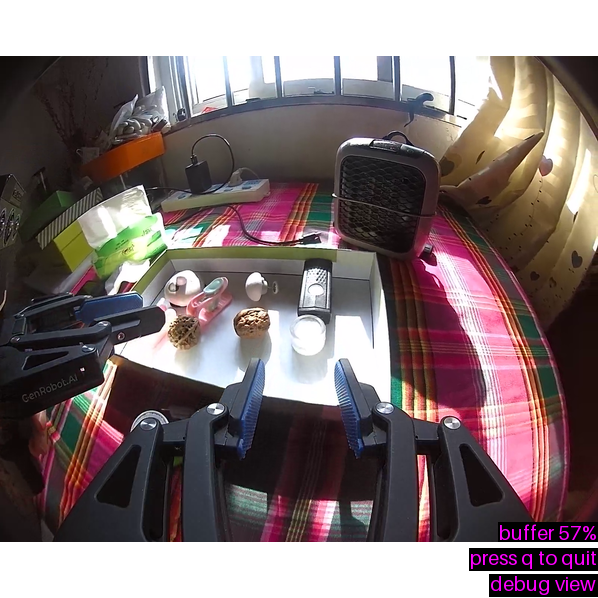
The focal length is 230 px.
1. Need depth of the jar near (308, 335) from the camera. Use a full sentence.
From the viewpoint of this photo, the jar near (308, 335) is 170 millimetres away.
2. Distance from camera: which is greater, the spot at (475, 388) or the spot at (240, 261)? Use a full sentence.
Between the spot at (475, 388) and the spot at (240, 261), the more distant from the lens is the spot at (240, 261).
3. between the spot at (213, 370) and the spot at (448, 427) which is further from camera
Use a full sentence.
Of the spot at (213, 370) and the spot at (448, 427), the more distant from the viewpoint is the spot at (213, 370).
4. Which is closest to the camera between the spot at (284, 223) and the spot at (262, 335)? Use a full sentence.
Checking the spot at (284, 223) against the spot at (262, 335), the one with less depth is the spot at (262, 335).
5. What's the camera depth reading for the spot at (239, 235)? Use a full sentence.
The depth of the spot at (239, 235) is 316 millimetres.
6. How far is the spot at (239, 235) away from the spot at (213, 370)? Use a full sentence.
The spot at (239, 235) and the spot at (213, 370) sit about 211 millimetres from each other.
